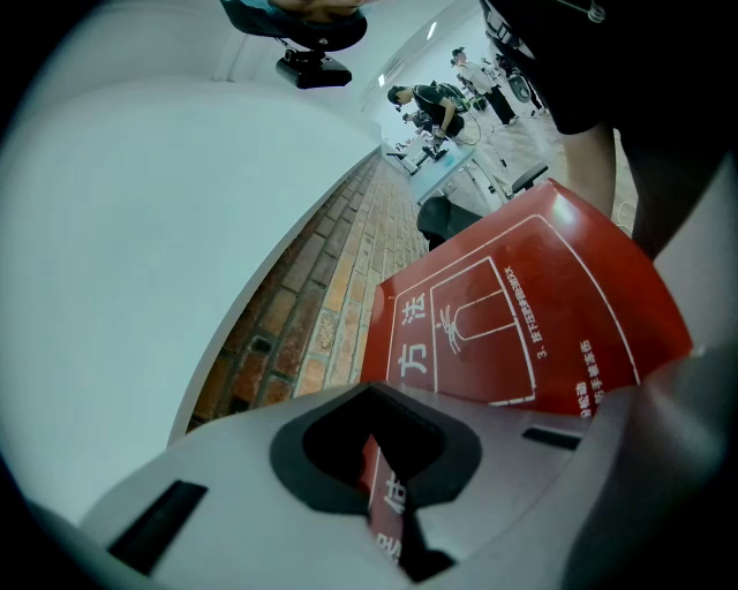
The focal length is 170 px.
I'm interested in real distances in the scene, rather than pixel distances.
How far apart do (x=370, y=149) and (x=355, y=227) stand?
1.227 metres

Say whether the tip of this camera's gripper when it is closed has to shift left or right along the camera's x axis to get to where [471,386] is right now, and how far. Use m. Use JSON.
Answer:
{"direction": "right", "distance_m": 0.053}

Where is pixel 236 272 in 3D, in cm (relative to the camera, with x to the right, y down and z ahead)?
(-17.3, -3.1, 19.8)

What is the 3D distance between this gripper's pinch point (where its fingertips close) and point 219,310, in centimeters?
19.2

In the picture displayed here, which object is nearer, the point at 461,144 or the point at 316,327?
the point at 316,327

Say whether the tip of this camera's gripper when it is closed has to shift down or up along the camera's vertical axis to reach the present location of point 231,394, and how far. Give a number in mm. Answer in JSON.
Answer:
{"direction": "down", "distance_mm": 114}

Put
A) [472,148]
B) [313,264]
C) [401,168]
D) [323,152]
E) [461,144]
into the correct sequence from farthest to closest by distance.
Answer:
[401,168] → [461,144] → [472,148] → [323,152] → [313,264]

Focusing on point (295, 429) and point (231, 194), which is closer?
point (295, 429)

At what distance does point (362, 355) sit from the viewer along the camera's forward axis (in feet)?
1.409

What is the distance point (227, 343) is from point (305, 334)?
0.157 metres

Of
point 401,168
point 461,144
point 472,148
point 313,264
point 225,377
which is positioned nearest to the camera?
point 225,377

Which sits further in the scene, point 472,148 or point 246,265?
point 472,148

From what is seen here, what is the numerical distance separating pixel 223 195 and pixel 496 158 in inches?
120.62

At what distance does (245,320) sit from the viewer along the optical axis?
0.298 m

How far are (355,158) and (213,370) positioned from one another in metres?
1.088

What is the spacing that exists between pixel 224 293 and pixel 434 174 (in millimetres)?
2304

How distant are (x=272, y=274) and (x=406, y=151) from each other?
10.976ft

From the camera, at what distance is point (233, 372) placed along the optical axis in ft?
0.802

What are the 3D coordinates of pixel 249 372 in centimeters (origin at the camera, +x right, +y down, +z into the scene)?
(-21.1, 13.9, 26.2)

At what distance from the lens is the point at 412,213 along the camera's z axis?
4.521 ft

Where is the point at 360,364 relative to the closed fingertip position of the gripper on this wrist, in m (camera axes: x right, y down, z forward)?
(-0.025, 0.118, 0.302)

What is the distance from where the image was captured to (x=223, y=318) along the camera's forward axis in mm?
166

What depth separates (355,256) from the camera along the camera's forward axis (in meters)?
0.609

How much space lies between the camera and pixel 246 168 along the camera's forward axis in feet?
0.965

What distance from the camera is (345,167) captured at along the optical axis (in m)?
0.634

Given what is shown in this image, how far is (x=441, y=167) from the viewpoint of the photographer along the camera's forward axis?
1671mm

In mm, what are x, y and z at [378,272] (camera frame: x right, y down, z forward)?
(43, -87, 643)
